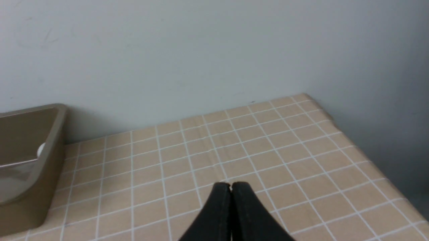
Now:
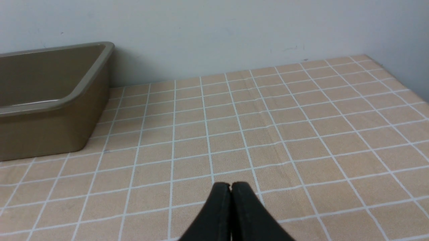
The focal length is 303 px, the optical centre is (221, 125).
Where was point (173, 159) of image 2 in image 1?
[133, 228]
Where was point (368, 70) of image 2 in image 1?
[307, 111]
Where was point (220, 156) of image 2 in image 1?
[178, 220]
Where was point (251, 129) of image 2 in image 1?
[205, 186]
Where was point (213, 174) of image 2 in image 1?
out of view
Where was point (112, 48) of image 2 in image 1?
[66, 111]
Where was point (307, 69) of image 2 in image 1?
[254, 112]
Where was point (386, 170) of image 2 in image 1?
[320, 221]
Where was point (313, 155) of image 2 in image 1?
hidden
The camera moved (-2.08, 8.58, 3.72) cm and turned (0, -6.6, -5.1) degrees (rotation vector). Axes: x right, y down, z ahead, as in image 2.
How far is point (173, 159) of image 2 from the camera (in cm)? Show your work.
Match in image 1: (133, 228)
Lens distortion: small
Corrected for the turn = (133, 228) rotated by (0, 6.6, 5.1) degrees = (161, 219)
Parallax in y = 219 - 159 = 60 px
Pixels from centre = 219 - 125 = 94 px
Depth = (focal length × move down - pixels from centre × move ahead) / parallax = (303 × 8.58 - 94 × 3.72) / 60 = (2599.74 - 349.68) / 60 = 2250.06 / 60 = 37.5 cm
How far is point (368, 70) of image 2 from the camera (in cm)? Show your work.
Match in image 1: (307, 111)
Lens distortion: small
Corrected for the turn = (307, 111) rotated by (0, 6.6, 5.1) degrees = (347, 120)
Parallax in y = 120 - 70 = 50 px
Pixels from centre = 120 - 125 = -5 px
Depth = (focal length × move down - pixels from centre × move ahead) / parallax = (303 × 8.58 - (-5) × 3.72) / 50 = (2599.74 - (-18.6)) / 50 = 2618.34 / 50 = 52.4 cm
